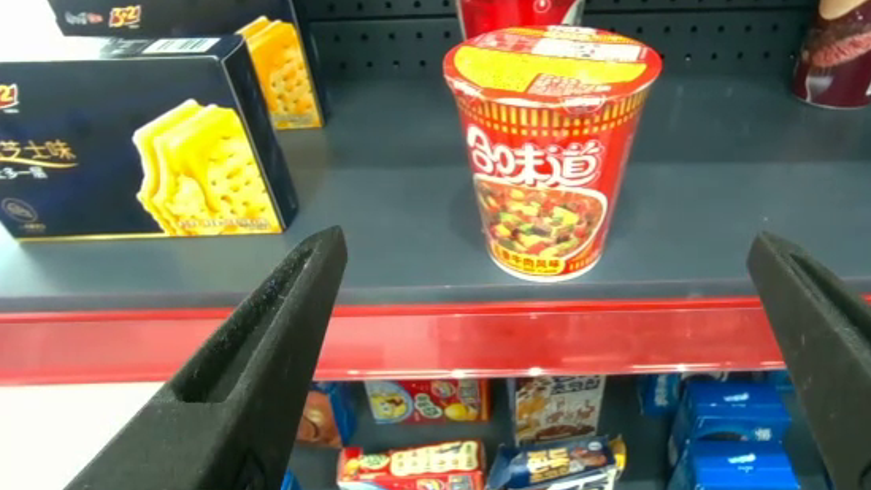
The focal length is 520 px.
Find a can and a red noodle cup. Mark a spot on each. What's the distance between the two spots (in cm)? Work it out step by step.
Can: pixel (863, 13), depth ≈ 36.0 cm
Red noodle cup: pixel (549, 81), depth ≈ 19.9 cm
Offset across the image ≈ 25.3 cm
Depth offset = 36.0 − 19.9 = 16.1 cm
Total distance = √(offset across the image² + depth offset²) = √(25.3² + 16.1²) = 30.0 cm
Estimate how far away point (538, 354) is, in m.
0.26
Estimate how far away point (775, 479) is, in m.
0.45
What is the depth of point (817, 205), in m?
0.30
